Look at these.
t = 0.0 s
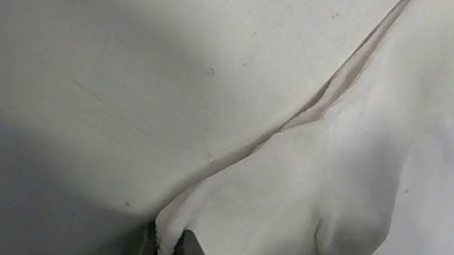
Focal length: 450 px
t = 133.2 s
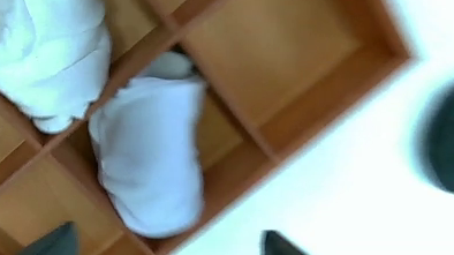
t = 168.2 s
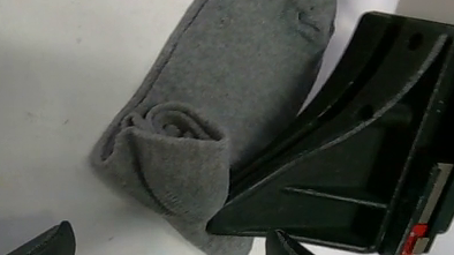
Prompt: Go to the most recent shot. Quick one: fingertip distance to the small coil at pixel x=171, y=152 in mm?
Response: Around 32 mm

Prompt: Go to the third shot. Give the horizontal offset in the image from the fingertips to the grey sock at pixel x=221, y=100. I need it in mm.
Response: Right by 21 mm

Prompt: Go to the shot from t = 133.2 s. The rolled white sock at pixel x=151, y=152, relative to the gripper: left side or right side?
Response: Left

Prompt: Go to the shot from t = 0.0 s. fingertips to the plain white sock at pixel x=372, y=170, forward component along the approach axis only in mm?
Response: Around 66 mm

